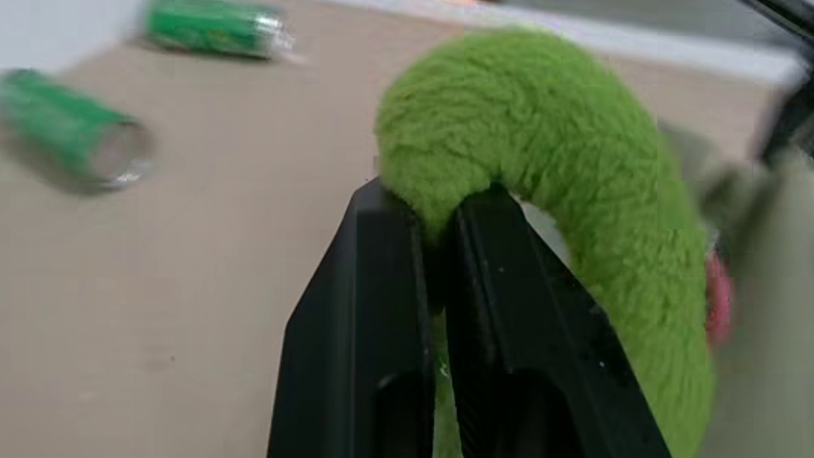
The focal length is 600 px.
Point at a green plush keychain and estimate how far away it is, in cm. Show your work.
Pixel: (510, 107)
Opposite edges: (419, 60), (703, 326)
Size in the image = √((703 − 419)² + (326 − 60)²) = 389 px
Real size ≈ 5.7 cm
Distance from the camera = focal length × real size / size in the image = 600 × 5.7 / 389 = 8.8 cm
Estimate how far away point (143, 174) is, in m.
0.444
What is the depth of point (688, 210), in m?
0.088
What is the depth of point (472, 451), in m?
0.067
